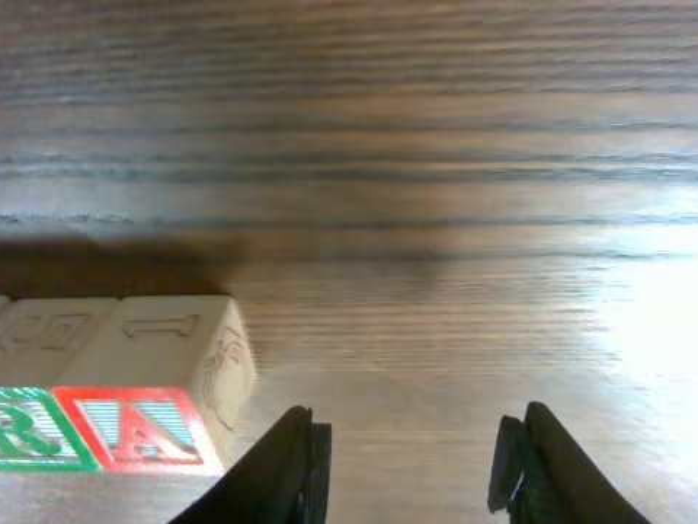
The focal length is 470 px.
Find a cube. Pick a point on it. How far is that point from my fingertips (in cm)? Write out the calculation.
Where the fingertips would meet: at (384, 433), depth ≈ 9.5 cm
Cube: at (151, 393), depth ≈ 9.7 cm
Forward = object depth - fingertip depth = 9.7 - 9.5 = 0.2 cm
Right of the fingertips ≈ -4.8 cm
Down from the fingertips ≈ -0.7 cm
Straight-line distance = √(forward² + right² + down²) = √(0.2² + (-4.8)² + (-0.7)²) = 4.9 cm
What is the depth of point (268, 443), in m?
0.073
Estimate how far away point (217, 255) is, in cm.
11.4
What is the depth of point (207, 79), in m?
0.091
